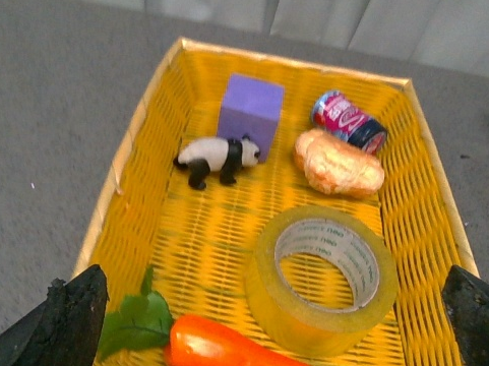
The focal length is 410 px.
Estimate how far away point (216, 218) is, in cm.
38.2
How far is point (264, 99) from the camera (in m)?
0.404
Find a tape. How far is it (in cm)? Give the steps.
Pixel: (309, 328)
Edge pixels: (265, 228), (368, 330)
Span in pixels = √((368 - 265)² + (330 - 228)²) = 145 px
Real span ≈ 10.4 cm
Depth = focal length × real span / span in pixels = 410 × 10.4 / 145 = 29.4 cm
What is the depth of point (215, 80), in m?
0.484
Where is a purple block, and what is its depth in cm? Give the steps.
Pixel: (250, 108)
Edge pixels: (220, 109), (276, 125)
Span in pixels = √((276 - 220)² + (125 - 109)²) = 58 px
Real span ≈ 5.6 cm
Depth = focal length × real span / span in pixels = 410 × 5.6 / 58 = 39.6 cm
